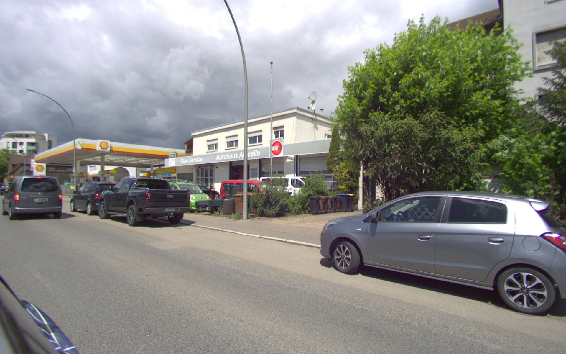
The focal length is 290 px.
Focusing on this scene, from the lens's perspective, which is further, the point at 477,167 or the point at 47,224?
the point at 47,224

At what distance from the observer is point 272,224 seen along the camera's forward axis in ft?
37.3

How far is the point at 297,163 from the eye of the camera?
23.3 meters

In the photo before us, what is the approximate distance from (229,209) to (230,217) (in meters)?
1.16

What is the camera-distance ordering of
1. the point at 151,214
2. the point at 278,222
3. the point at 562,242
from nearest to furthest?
the point at 562,242
the point at 151,214
the point at 278,222

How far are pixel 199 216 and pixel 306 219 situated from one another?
17.7ft

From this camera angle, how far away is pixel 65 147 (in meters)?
34.5

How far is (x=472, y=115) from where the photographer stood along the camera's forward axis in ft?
27.0

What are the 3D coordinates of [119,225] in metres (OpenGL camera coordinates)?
(-6.17, -1.86, -11.38)

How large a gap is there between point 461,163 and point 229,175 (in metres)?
23.6

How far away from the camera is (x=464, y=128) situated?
7.47m

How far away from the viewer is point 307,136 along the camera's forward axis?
80.5ft

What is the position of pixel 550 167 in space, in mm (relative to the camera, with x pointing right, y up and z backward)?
(5986, 182, -6470)

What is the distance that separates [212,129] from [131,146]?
11285mm

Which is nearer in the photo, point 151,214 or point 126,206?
point 151,214

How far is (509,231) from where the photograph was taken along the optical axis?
3.70m

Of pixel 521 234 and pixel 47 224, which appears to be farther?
pixel 47 224

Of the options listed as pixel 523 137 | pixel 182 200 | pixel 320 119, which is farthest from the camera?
pixel 320 119

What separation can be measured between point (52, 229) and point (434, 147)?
476 inches

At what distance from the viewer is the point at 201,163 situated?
30618 mm

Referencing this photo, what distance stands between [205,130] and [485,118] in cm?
2757

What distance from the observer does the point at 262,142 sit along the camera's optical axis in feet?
95.8

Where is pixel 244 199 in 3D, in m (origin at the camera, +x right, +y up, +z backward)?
(-1.40, -0.95, -12.26)
